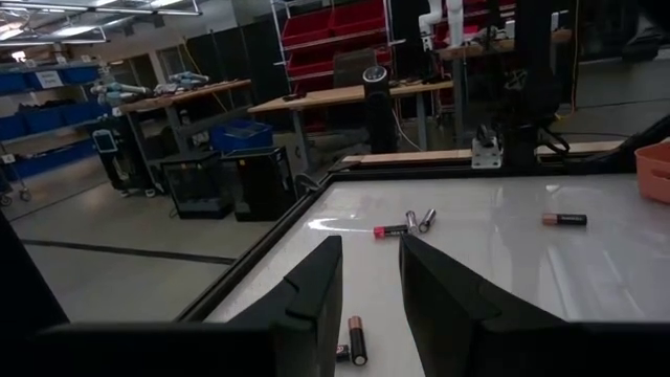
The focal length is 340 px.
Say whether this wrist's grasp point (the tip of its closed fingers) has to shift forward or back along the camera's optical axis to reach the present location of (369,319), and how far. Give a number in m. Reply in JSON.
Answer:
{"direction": "forward", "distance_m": 0.233}

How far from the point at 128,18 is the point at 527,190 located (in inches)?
232.76

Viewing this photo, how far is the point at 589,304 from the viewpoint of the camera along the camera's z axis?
31.2 centimetres

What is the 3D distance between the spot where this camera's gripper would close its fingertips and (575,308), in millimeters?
304

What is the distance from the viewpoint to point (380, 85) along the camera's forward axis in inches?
65.91

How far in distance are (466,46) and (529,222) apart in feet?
7.465

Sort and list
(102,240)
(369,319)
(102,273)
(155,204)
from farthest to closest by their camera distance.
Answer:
(155,204), (102,240), (102,273), (369,319)

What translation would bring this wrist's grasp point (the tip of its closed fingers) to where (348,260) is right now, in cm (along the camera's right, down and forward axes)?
(0.4, 7.2, 33.9)

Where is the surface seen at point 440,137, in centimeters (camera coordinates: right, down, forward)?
(100.5, -52.6, 330.8)

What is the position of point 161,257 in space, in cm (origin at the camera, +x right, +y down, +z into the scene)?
(-125.2, 46.7, 240.3)

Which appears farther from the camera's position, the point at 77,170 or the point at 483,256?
the point at 77,170

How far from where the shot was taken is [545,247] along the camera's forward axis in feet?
1.315

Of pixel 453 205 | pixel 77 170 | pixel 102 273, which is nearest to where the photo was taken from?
pixel 453 205

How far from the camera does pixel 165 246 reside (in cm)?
254.9

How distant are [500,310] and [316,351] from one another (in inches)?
1.33

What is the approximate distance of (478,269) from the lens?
386 mm

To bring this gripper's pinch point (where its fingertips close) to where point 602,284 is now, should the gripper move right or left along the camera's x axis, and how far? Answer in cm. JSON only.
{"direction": "right", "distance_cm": 25.2}

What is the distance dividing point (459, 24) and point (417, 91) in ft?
1.798

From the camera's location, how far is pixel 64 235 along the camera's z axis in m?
3.117

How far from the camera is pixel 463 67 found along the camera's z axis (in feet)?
8.351

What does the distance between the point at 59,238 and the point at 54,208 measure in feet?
3.858

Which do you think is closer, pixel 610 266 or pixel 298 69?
pixel 610 266

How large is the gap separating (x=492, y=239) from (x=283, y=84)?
4.180 m

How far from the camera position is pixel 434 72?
114.00 inches

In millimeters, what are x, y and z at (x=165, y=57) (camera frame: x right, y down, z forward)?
(-2412, -1893, 4733)

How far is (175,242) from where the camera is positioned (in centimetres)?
260.0

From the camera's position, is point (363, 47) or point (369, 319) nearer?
point (369, 319)
